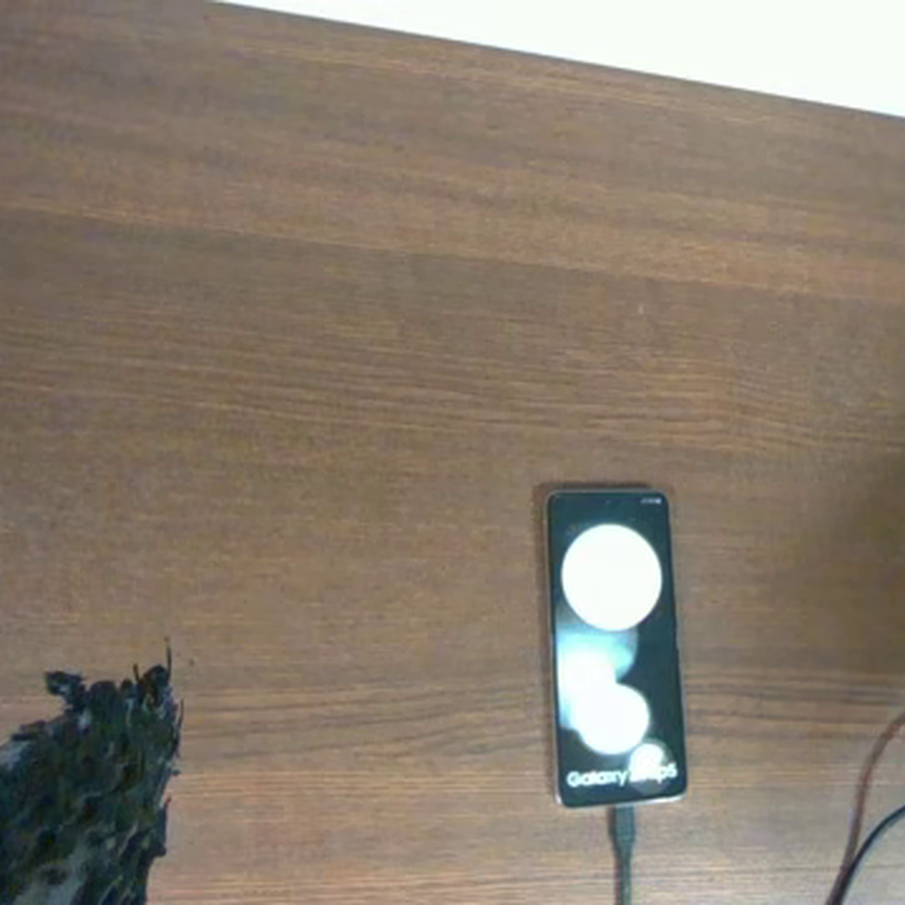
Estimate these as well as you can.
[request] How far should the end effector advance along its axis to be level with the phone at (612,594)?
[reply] The axial distance from the jaws to the phone at (612,594) is 29.7 centimetres.
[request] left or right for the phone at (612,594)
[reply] To bring the tool in line with the phone at (612,594), nudge it right.
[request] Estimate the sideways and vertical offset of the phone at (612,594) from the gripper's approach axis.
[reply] To line the gripper up with the phone at (612,594) in its own frame, it should move 2.5 centimetres to the right and 19.3 centimetres down.
